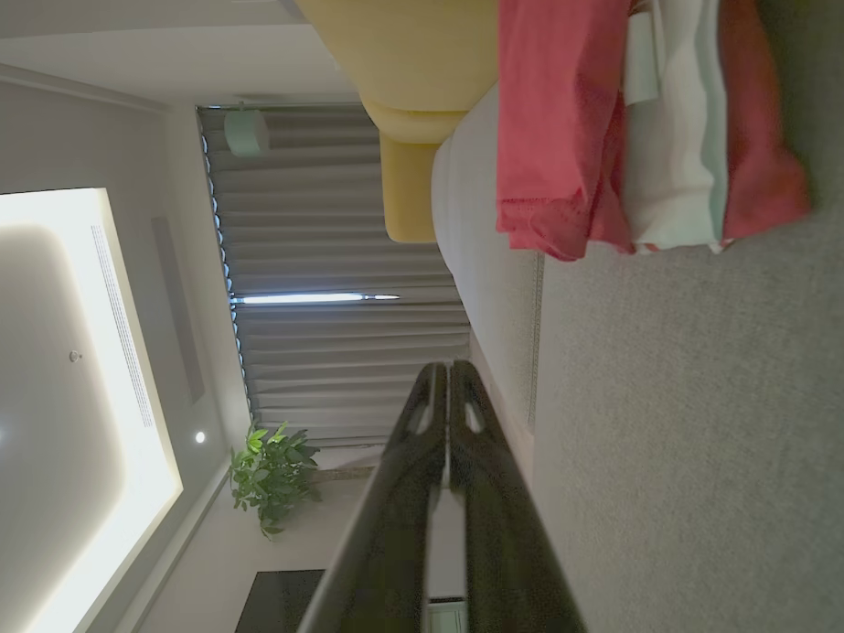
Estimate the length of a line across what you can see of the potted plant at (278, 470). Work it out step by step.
Real size ≈ 76.1 cm
Edges: (234, 506), (309, 445)
Apparent size = sqrt((309 - 234)^2 + (506 - 445)^2) = 97 px
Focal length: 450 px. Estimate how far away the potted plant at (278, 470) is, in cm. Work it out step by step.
Distance = focal length * real size / apparent size = 450 * 76.1 / 97 = 353.0 cm
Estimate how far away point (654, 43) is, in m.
0.14
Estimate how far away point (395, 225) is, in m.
2.84
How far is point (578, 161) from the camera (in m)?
0.15
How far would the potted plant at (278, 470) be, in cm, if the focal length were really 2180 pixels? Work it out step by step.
Distance = focal length * real size / apparent size = 2180 * 76.1 / 97 = 1710.3 cm
